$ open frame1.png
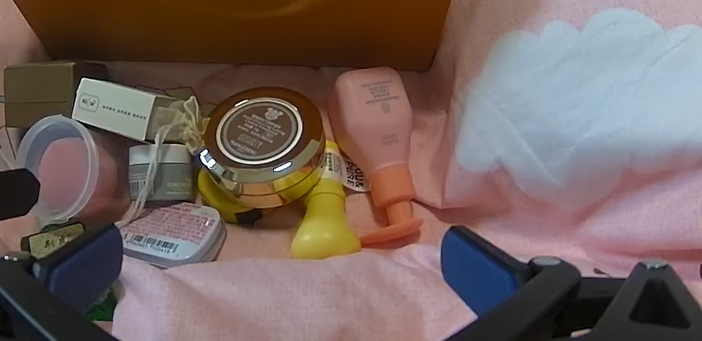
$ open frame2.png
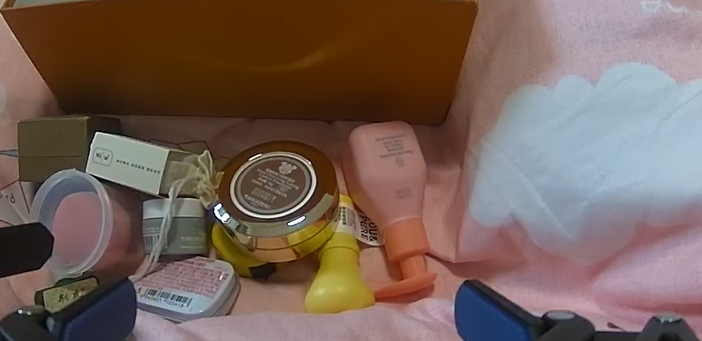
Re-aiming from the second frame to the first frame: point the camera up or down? down
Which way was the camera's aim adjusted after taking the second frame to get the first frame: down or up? down
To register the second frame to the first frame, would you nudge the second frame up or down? up
